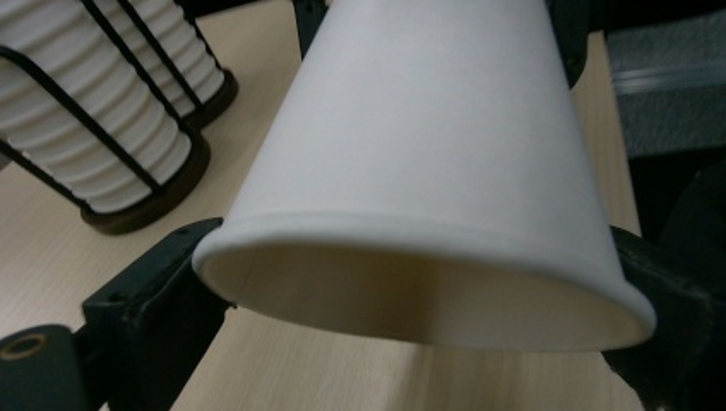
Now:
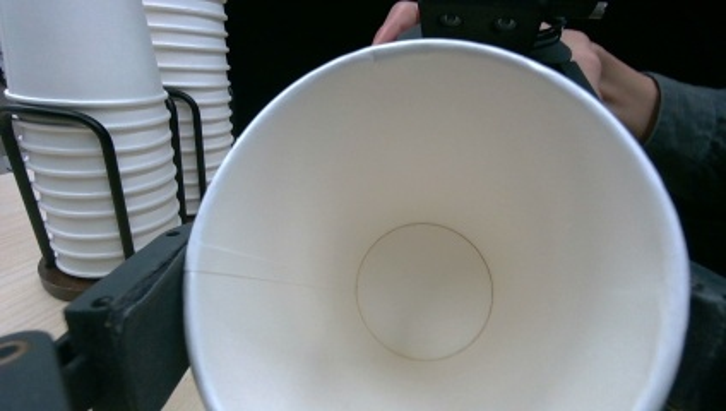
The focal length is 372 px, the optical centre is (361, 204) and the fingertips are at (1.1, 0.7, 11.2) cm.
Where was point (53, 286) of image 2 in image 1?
[101, 228]
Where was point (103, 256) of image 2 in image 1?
[121, 183]
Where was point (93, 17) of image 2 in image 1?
out of view
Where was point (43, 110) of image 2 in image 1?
out of view
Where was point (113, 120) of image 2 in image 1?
[21, 36]
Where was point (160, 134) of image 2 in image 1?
[84, 34]
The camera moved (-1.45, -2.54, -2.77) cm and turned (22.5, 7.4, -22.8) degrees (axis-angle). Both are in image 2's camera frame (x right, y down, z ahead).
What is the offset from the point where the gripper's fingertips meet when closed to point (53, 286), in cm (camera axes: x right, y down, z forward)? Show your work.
In image 1: (101, 228)
Lens distortion: small
Corrected for the turn = (101, 228) rotated by (-22.5, -7.4, 22.8) degrees = (-12, 256)
Shift in x = -12 - 53 = -65 px
Pixels from centre = -12 - 361 = -373 px
Depth = (focal length × move right - pixels from centre × move ahead) / shift = (372 × (-1.45) - (-373) × (-2.77)) / (-65) = (-539.4 - 1033.21) / (-65) = -1572.61 / (-65) = 24.2 cm
Right of the camera ≈ -20.2 cm
Down from the camera ≈ 5.4 cm
From the fingertips = (right, down, depth) - fingertips = (-20.2, 5.4, 24.2) - (1.1, 0.7, 11.2) = (-21.3, 4.7, 13.0) cm
Between the fingers? no
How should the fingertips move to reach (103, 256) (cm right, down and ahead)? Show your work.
In image 1: (121, 183)
Lens distortion: small
Corrected for the turn = (121, 183) rotated by (-22.5, -7.4, 22.8) degrees = (47, 220)
Shift in x = 47 - 103 = -56 px
Pixels from centre = 47 - 361 = -314 px
Depth = (focal length × move right - pixels from centre × move ahead) / shift = (372 × (-1.45) - (-314) × (-2.77)) / (-56) = (-539.4 - 869.78) / (-56) = -1409.18 / (-56) = 25.2 cm
Right of the camera ≈ -17.7 cm
Down from the camera ≈ 3.5 cm
From the fingertips = (right, down, depth) - fingertips = (-17.7, 3.5, 25.2) - (1.1, 0.7, 11.2) = (-18.8, 2.8, 14.0) cm
Between the fingers? no
